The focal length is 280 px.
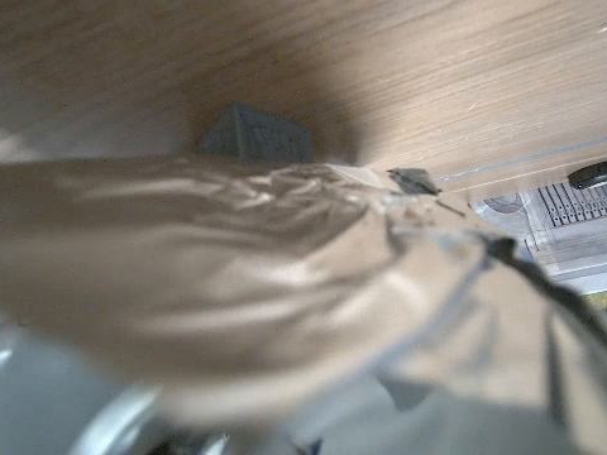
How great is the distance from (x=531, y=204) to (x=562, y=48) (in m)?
0.509

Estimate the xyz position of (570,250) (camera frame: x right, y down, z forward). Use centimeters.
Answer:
(50.1, 4.1, 51.4)

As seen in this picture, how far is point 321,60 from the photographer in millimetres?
131

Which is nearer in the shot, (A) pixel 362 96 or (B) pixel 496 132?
(A) pixel 362 96

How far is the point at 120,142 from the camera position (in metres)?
0.165

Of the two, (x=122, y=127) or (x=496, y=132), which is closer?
(x=122, y=127)

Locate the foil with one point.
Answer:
(228,252)

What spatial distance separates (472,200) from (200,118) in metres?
0.563

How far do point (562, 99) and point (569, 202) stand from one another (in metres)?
0.459

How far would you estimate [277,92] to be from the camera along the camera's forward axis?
0.147 meters

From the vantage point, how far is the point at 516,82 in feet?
0.582

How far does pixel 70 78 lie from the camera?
118 mm

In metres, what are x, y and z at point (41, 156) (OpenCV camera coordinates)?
(-0.150, -0.037, 0.165)

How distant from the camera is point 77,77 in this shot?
0.388ft

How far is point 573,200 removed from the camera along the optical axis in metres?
0.532

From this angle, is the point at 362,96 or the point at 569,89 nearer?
the point at 362,96

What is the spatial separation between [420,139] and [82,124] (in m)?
0.227

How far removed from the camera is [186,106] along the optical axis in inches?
5.75
